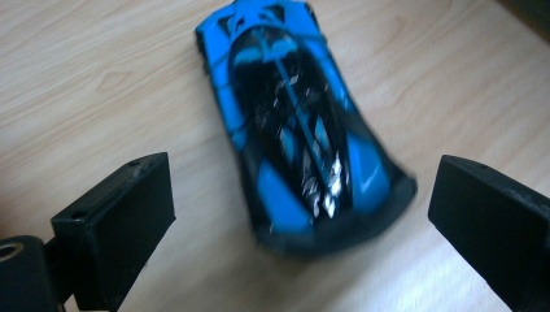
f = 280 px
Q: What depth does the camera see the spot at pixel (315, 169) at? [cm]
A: 11.8 cm from the camera.
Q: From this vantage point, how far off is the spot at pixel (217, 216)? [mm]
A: About 139 mm.
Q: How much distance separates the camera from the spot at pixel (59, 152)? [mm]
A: 151 mm from the camera.
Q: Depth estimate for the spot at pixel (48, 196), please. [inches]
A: Around 5.6 in.
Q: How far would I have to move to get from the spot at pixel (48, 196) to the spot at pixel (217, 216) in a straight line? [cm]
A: About 8.7 cm apart.
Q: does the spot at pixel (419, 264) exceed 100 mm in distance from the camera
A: yes
